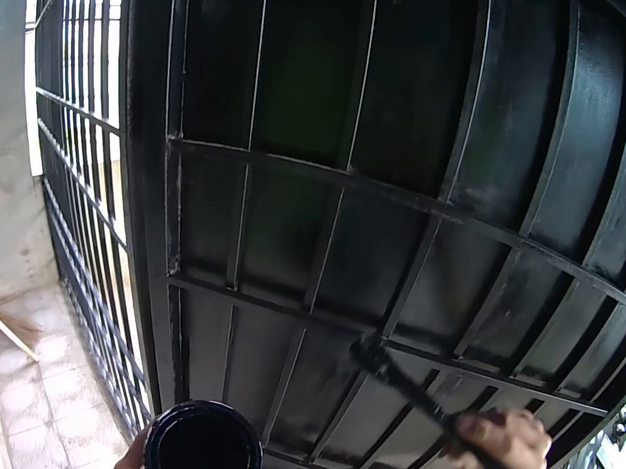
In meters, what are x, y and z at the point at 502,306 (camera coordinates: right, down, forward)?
(0.268, 0.085, 0.415)

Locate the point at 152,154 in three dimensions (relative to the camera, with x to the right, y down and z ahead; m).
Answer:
(-0.191, -0.104, 0.382)

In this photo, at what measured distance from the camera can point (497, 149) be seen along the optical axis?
33.4 cm

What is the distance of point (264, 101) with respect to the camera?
0.354 m

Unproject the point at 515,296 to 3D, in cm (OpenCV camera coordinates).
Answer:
(28.2, 7.1, 40.4)

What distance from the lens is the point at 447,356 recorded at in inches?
17.92

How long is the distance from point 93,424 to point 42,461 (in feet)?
1.069

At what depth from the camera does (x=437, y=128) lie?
34.2cm

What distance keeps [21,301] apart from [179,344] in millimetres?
2003

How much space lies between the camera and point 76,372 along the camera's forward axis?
4.351 ft

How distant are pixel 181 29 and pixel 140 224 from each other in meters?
0.275

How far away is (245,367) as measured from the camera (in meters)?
0.558

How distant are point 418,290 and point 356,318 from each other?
0.324 feet

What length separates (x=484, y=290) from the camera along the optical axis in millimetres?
417

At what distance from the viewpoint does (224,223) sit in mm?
427

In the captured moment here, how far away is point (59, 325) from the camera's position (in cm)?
158.4
